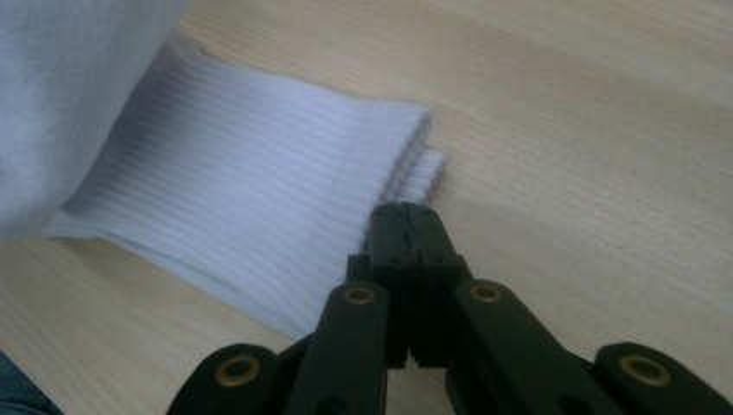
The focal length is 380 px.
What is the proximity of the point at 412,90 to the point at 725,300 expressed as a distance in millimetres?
107

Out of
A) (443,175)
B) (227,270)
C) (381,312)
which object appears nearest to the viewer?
(381,312)

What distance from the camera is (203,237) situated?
0.351ft

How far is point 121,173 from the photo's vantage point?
0.12 metres

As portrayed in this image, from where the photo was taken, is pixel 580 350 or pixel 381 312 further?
pixel 580 350

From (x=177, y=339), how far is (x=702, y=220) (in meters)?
0.17

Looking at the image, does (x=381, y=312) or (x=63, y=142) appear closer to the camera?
(x=381, y=312)

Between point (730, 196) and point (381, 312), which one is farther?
point (730, 196)

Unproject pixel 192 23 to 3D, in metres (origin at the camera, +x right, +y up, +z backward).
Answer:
(-0.072, 0.076, -0.154)

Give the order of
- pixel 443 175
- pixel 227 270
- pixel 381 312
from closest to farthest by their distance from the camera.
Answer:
1. pixel 381 312
2. pixel 227 270
3. pixel 443 175

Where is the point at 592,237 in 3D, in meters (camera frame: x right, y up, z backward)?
(0.066, -0.009, -0.110)

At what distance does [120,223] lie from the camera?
117 mm

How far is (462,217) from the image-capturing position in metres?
0.12

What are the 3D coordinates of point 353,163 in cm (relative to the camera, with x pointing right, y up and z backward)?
(-0.3, 1.1, -9.8)

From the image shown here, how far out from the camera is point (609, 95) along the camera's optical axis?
11.4cm

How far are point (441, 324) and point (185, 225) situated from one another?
0.258 ft

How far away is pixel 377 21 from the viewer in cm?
13.6

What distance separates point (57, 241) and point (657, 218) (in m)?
0.22

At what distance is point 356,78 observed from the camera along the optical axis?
0.13 metres

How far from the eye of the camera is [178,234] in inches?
4.29

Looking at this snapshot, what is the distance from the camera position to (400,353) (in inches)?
2.89

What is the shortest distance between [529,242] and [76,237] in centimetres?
17.1

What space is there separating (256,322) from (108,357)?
0.07 m
